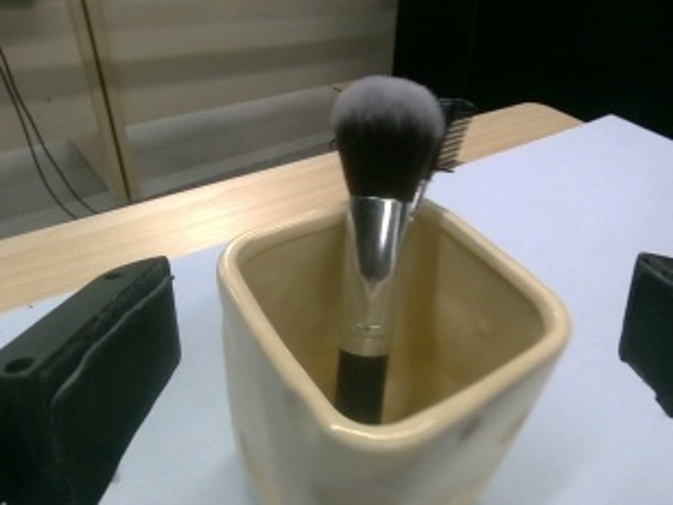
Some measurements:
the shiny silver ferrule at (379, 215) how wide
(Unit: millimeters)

Just about 17 mm.

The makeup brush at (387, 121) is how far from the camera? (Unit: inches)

Depth: 5.6 in.

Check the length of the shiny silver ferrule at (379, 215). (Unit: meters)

Best guess, 0.050 m.

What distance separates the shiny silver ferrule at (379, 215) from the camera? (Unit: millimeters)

Roughly 149 mm from the viewpoint.

